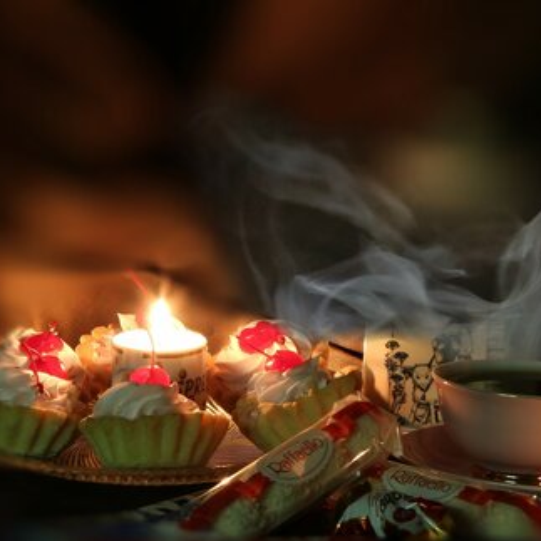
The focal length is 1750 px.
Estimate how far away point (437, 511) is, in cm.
88.5
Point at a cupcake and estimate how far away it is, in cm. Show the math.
Location: (151, 424)
Edge pixels: (82, 419), (225, 432)
Span in pixels = sqrt((225 - 82)**2 + (432 - 419)**2) = 144 px
Real span ~ 7.9 cm
Depth = focal length * real span / span in pixels = 1750 * 7.9 / 144 = 96.0 cm
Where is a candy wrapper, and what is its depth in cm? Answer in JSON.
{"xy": [439, 508], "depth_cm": 88.6}
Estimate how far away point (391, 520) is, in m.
0.886
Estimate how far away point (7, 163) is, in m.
1.038
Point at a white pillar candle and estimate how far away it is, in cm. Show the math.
Location: (166, 352)
Edge pixels: (121, 332), (205, 372)
Span in pixels = sqrt((205 - 121)**2 + (372 - 332)**2) = 93 px
Real span ~ 5.5 cm
Depth = focal length * real span / span in pixels = 1750 * 5.5 / 93 = 103.5 cm
